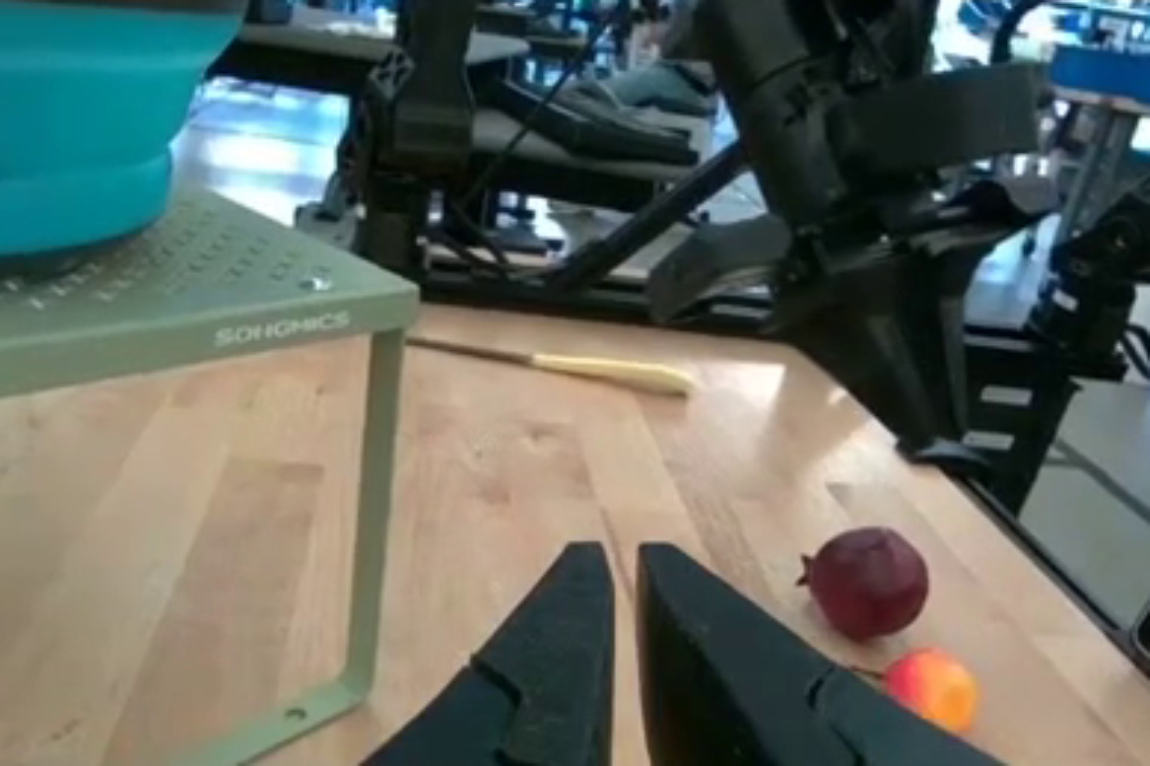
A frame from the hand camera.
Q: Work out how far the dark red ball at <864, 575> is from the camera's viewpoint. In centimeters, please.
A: 40.0
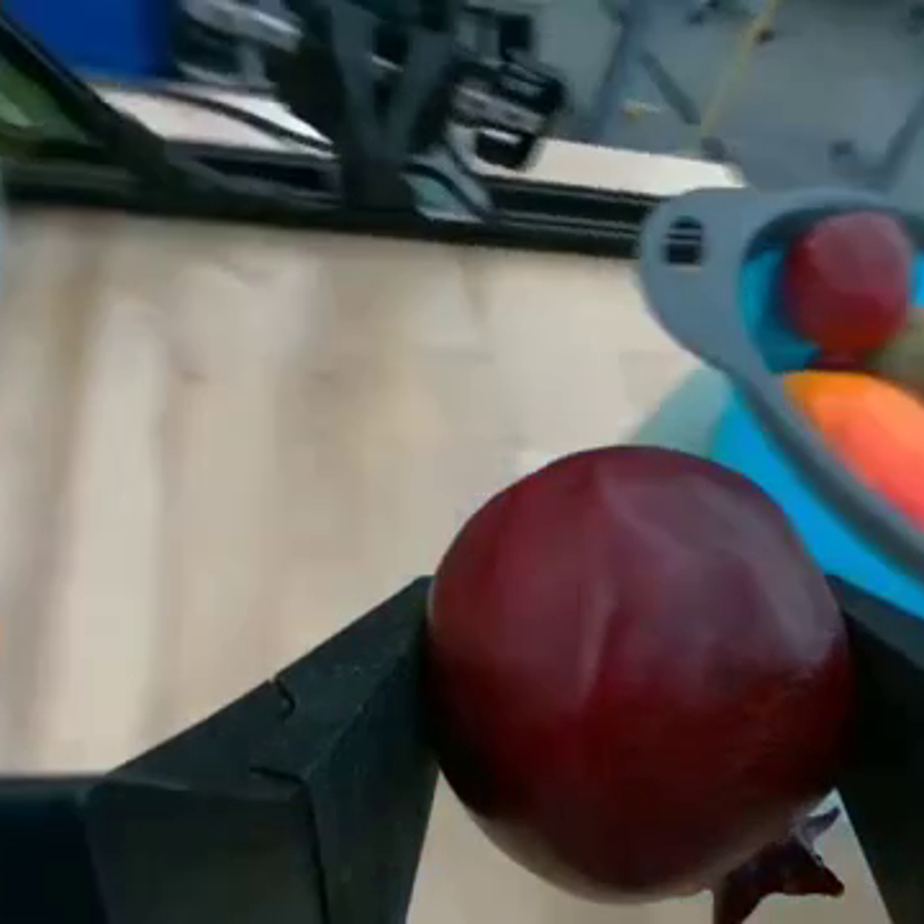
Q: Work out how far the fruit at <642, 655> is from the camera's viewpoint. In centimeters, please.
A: 7.7
